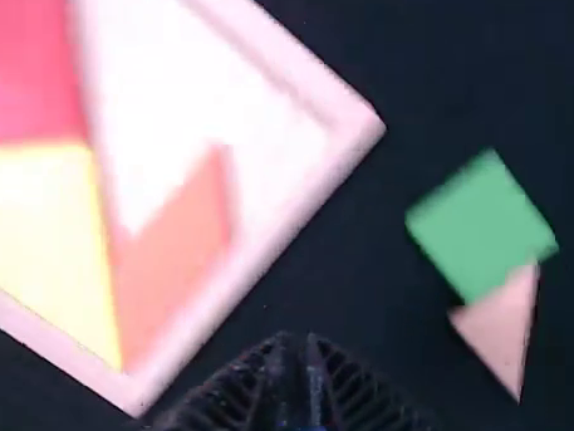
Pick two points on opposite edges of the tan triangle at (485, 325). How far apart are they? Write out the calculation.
Actual span: about 2.7 cm
Opposite edges: (450, 320), (529, 333)
Span in pixels = sqrt((529 - 450)^2 + (333 - 320)^2) = 80 px
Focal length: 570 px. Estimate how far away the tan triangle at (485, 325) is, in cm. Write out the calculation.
Distance = focal length * actual span / span in pixels = 570 * 2.7 / 80 = 19.2 cm
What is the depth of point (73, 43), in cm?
16.5
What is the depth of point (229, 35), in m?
0.17
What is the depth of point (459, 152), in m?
0.19
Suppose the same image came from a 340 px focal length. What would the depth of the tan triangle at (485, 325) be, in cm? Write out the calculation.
Distance = focal length * actual span / span in pixels = 340 * 2.7 / 80 = 11.5 cm
